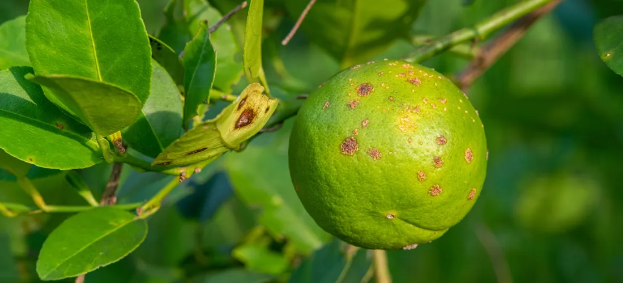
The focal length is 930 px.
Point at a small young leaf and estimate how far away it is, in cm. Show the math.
Pixel: (93, 102)
Edge pixels: (30, 74), (136, 119)
Size in pixels = √((136 - 30)² + (119 - 74)²) = 115 px
True size ≈ 2.6 cm
Distance = focal length · true size / size in pixels = 930 · 2.6 / 115 = 21.0 cm
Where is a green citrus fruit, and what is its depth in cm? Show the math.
Pixel: (387, 155)
Edge pixels: (290, 157), (486, 151)
Size in pixels = √((486 - 290)² + (157 - 151)²) = 196 px
True size ≈ 5.0 cm
Distance = focal length · true size / size in pixels = 930 · 5.0 / 196 = 23.7 cm
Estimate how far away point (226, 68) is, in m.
0.279
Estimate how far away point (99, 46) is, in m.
0.226
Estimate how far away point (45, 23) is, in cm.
22.3
